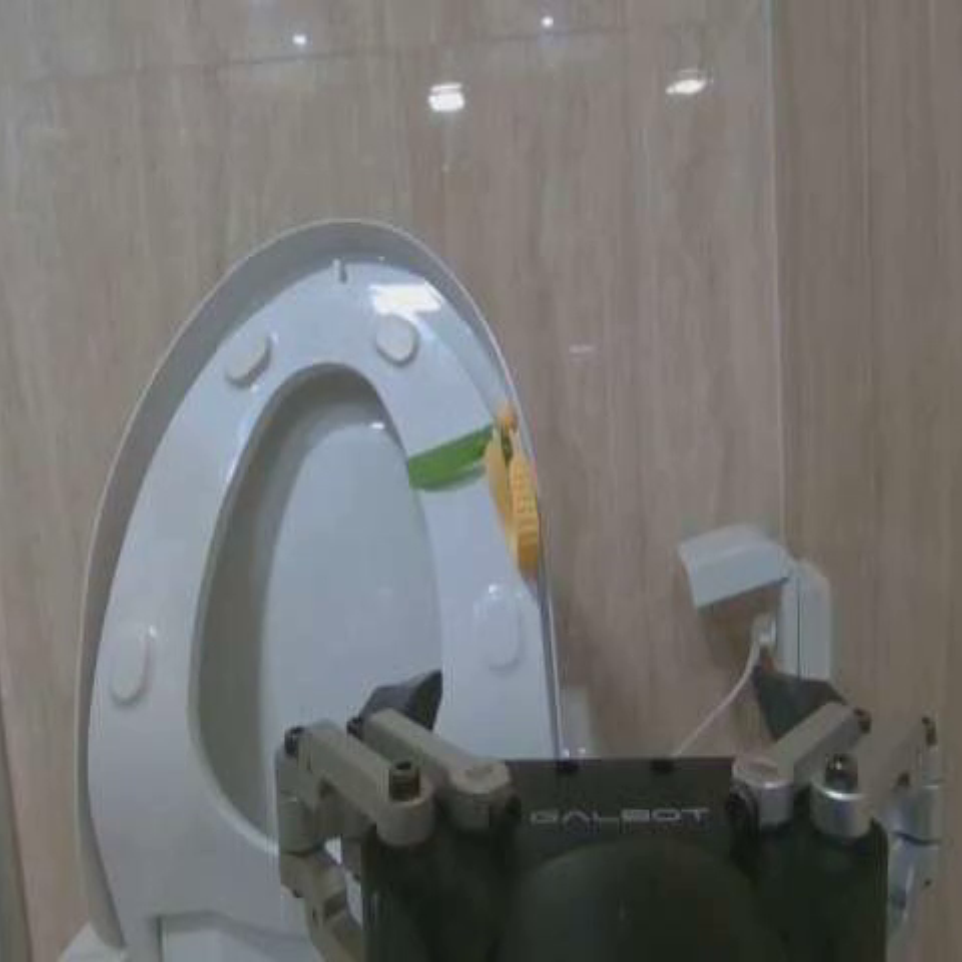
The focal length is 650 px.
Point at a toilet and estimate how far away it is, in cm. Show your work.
Location: (313, 536)
Edges: (86, 583), (550, 609)
Apparent size = √((550 - 86)² + (609 - 583)²) = 465 px
Physical size ≈ 36.5 cm
Depth = focal length · physical size / apparent size = 650 · 36.5 / 465 = 51.0 cm
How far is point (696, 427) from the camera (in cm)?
80.7
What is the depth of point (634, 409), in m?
0.808
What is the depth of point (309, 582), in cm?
55.8
